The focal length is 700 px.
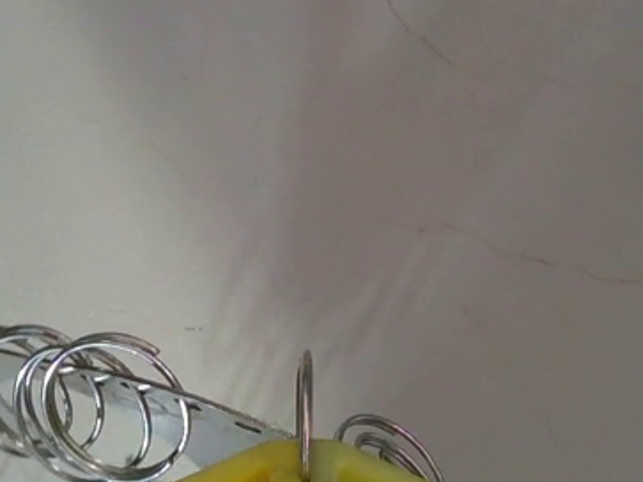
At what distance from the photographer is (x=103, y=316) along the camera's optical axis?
0.297 metres

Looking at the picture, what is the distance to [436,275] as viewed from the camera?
0.333m

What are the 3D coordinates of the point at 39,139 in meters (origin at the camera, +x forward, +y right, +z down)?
(0.327, -0.135, -0.049)

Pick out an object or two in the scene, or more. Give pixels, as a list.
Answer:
- silvery oval keyring (69, 396)

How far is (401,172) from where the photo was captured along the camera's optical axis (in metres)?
0.355

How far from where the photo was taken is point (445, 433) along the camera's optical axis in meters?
0.302

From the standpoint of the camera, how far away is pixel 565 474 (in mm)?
303

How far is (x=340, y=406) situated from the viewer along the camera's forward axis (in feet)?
0.981

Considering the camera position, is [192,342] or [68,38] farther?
[68,38]

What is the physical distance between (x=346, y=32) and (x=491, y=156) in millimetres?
106

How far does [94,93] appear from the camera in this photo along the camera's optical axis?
343 mm

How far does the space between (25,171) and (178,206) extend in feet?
0.239

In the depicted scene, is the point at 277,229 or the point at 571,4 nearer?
the point at 277,229

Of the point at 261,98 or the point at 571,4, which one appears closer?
the point at 261,98

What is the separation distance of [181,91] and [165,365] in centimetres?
14.5

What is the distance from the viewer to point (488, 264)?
1.117ft

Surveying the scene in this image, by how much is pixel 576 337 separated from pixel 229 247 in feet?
0.552

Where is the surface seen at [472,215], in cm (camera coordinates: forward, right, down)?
(35.1, 7.5, -1.3)
